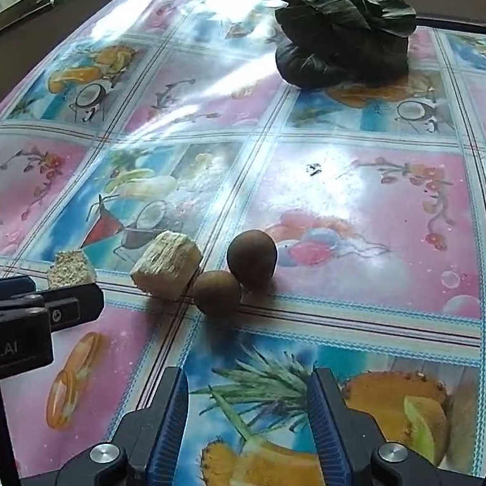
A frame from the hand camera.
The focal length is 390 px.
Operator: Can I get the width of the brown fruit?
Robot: 2.2 cm
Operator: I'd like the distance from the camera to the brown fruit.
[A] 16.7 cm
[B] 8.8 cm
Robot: [A]
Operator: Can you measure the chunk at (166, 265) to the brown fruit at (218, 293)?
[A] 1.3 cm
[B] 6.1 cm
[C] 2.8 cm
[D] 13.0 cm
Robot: [C]
